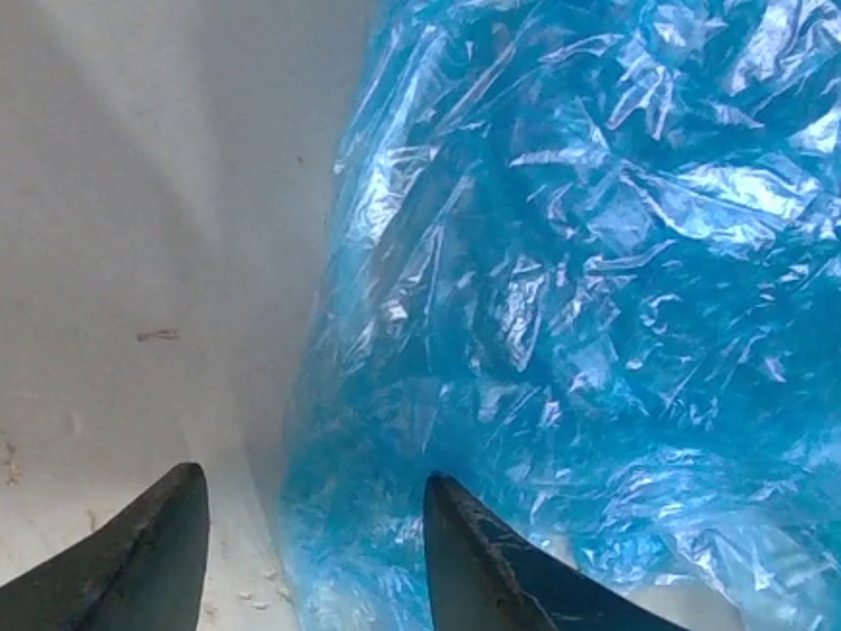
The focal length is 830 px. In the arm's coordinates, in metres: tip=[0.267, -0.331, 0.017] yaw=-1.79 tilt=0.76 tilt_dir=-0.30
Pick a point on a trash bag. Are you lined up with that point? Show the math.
Trash bag: pixel (724, 301)
Where the gripper would land if it went straight down: (306, 491)
Error right in the image ≈ 0.072 m
Error up in the image ≈ 0.036 m
Image right, in the arm's axes = (cos(yaw), sin(yaw)) = (cos(-1.79), sin(-1.79)) = (-0.217, -0.976)
Image up, in the arm's axes = (-sin(yaw), cos(yaw)) = (0.976, -0.217)
Move = error right · image right + error up · image up = 0.072 · (-0.217, -0.976) + 0.036 · (0.976, -0.217) = (0.020, -0.078) m
Goal = tip + move = (0.267, -0.331) + (0.020, -0.078) = (0.287, -0.409) m
Distance to move = √(0.020² + (-0.078)²) = 0.081 m
Lined up (within 0.02 m)? 0.081 ≥ 0.02, so no
